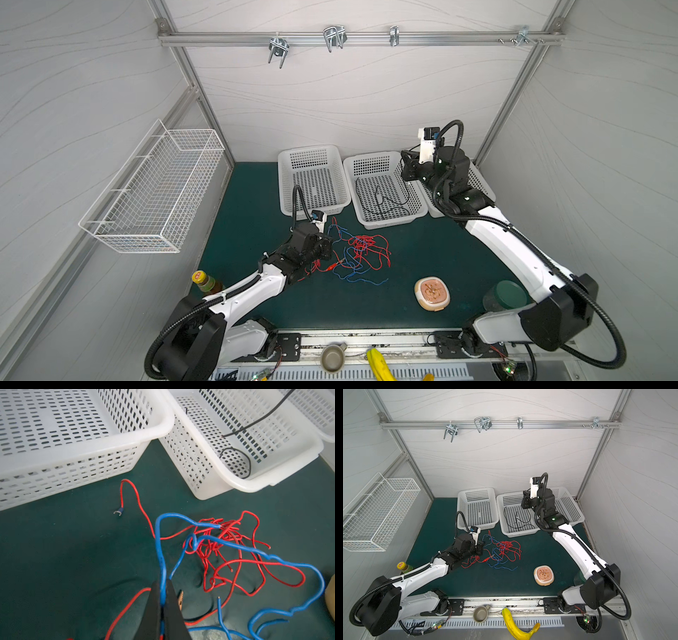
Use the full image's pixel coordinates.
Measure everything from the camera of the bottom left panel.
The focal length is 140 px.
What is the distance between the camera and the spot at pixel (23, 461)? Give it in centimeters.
9.5 cm
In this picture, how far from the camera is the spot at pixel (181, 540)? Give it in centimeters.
22.3 cm
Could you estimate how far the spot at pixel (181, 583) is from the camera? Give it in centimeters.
20.1 cm
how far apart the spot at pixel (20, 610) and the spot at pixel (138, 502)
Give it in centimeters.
17.3 cm
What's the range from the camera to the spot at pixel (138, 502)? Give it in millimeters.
224 mm
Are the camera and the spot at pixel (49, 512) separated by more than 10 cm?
yes
